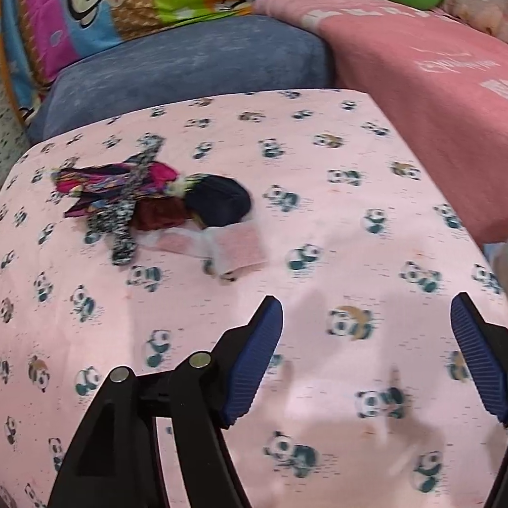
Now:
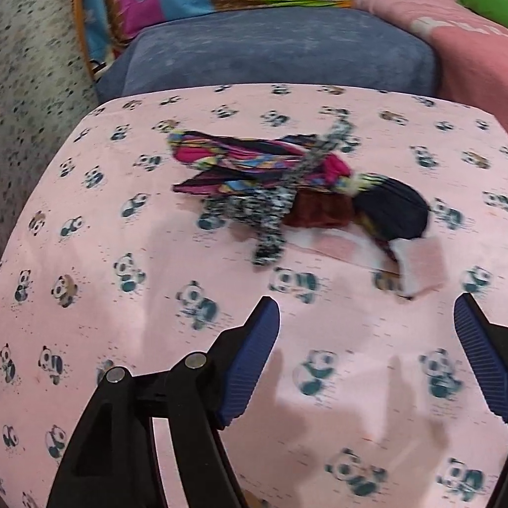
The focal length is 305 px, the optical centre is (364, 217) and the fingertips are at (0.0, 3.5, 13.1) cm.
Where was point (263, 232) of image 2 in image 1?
[116, 238]
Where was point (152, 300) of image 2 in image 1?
[57, 305]
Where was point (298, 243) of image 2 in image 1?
[147, 244]
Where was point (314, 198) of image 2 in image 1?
[151, 204]
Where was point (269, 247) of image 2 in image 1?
[122, 249]
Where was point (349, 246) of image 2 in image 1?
[183, 240]
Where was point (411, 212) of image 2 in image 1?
[223, 202]
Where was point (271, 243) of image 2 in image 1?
[123, 246]
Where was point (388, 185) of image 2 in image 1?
[205, 182]
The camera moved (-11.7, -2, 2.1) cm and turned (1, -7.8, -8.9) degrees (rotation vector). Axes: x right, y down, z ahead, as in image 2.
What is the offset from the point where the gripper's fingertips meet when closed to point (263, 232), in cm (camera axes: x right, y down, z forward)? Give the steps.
In image 1: (116, 238)
Lens distortion: too large to triangulate
Estimated depth ≈ 20.8 cm
Right of the camera ≈ -7.2 cm
Down from the camera ≈ 1.0 cm
From the fingertips = (right, down, depth) − fingertips = (-7.2, 1.0, 20.8) − (0.0, 3.5, 13.1) = (-7.2, -2.5, 7.7) cm
Between the fingers? no
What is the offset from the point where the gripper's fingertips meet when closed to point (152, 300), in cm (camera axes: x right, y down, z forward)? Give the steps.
In image 1: (57, 305)
Lens distortion: large, but it has little effect on this depth
Without the rotation = (57, 305) rotated by (-1, 7.8, 8.9) degrees = (121, 260)
Parallax in y = 260 − 300 = -40 px
Pixels from centre = 260 − 217 = 43 px
Depth = (focal length × move down − pixels from centre × move ahead) ÷ parallax = (305 × (-2) − 43 × 2.1) ÷ (-40) = (-610 − 90.3) ÷ (-40) = -700.3 ÷ (-40) = 17.5 cm
Right of the camera ≈ -15.3 cm
Down from the camera ≈ 6.0 cm
From the fingertips = (right, down, depth) − fingertips = (-15.3, 6.0, 17.5) − (0.0, 3.5, 13.1) = (-15.3, 2.5, 4.4) cm
Between the fingers? no
